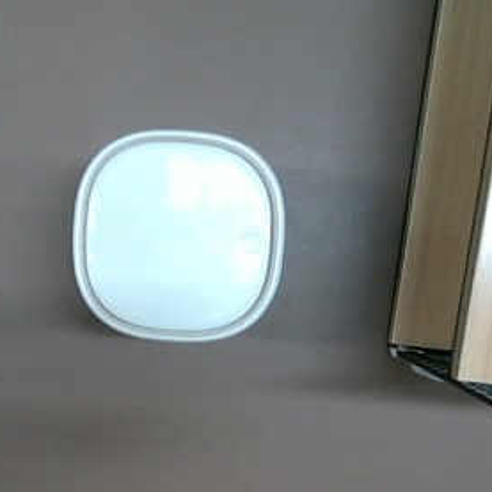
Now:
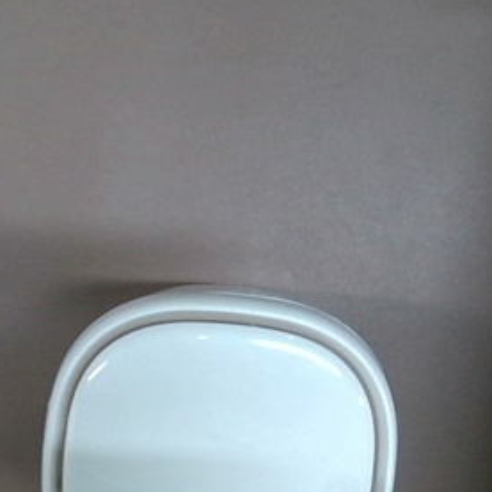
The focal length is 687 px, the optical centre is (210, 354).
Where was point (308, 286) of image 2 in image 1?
hidden
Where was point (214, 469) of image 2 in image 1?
[174, 229]
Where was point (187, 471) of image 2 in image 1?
[158, 231]
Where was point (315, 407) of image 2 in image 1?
[232, 190]
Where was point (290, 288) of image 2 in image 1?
hidden
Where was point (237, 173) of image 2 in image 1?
[191, 83]
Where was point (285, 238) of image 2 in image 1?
[225, 127]
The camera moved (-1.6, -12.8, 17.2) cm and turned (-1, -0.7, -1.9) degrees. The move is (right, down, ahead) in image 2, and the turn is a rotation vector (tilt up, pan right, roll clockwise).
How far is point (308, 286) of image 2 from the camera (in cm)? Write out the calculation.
Match in image 1: hidden, so can't triangulate
Depth by eye ≈ 37.8 cm
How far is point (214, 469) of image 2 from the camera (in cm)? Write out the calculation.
Match in image 1: (174, 229)
Lens distortion: small
Without the rotation = (174, 229) rotated by (1, 0.7, 1.9) degrees = (187, 216)
Disparity in y = 216 − 469 = -253 px
Pixels from centre = 216 − 354 = -138 px
Depth = (focal length × move down − pixels from centre × move ahead) / disparity = (687 × (-12.8) − (-138) × 17.2) / (-253) = (-8793.6 − (-2373.6)) / (-253) = -6420 / (-253) = 25.4 cm
